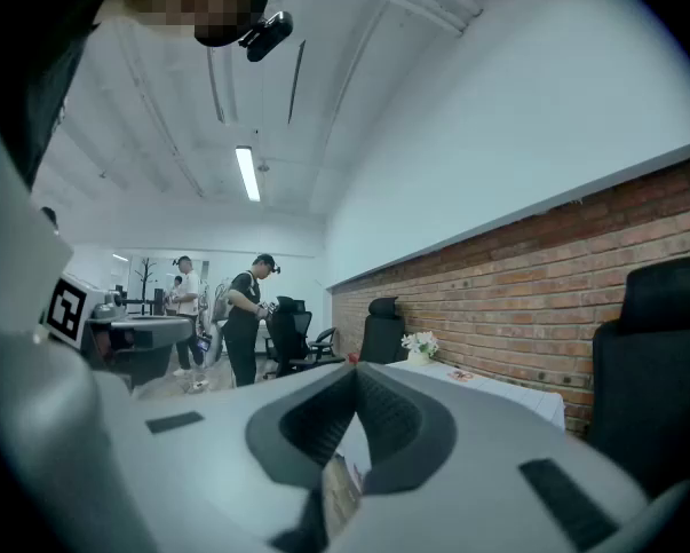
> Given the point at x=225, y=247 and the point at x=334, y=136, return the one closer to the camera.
the point at x=334, y=136
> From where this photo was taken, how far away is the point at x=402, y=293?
1.36 metres
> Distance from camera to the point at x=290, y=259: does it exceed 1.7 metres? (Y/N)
Y
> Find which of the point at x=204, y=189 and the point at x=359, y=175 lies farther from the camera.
the point at x=204, y=189
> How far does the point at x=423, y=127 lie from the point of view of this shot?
0.90 metres
